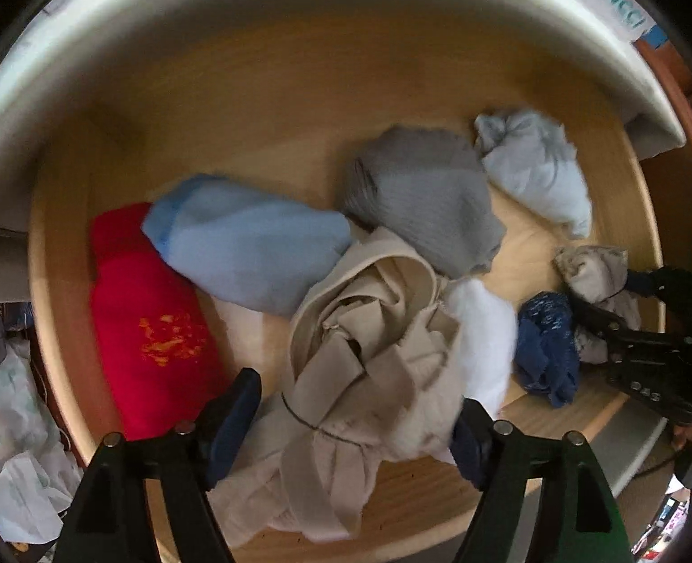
[INFO] the white roll seen at (481, 332) distance from lens: 10.9 centimetres.
[INFO] the grey knit roll seen at (423, 197) distance from viewpoint: 12.1 centimetres.
[INFO] the red roll seen at (145, 318) depth value: 9.8 centimetres.
[INFO] estimated depth of the drawer seen at (266, 103): 14.9 centimetres.
[INFO] the surface at (170, 355) depth estimate: 10.4 centimetres.
